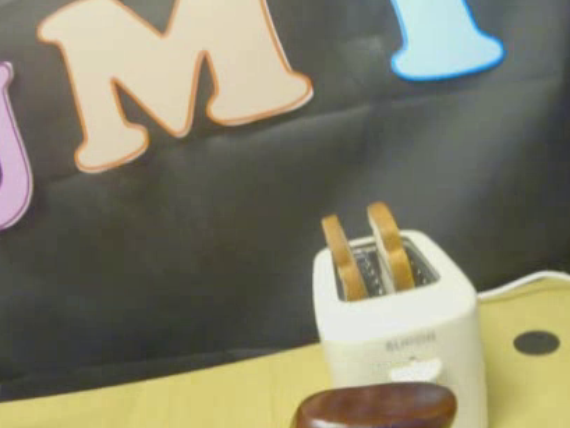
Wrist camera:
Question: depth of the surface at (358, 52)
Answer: 60.6 centimetres

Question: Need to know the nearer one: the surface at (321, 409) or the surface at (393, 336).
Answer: The surface at (321, 409)

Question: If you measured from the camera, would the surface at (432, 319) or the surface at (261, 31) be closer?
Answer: The surface at (432, 319)

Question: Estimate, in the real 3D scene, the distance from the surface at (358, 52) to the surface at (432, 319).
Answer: 46.9 centimetres

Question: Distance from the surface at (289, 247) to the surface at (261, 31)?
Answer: 36.9 centimetres

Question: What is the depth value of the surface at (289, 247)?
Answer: 66.6 centimetres

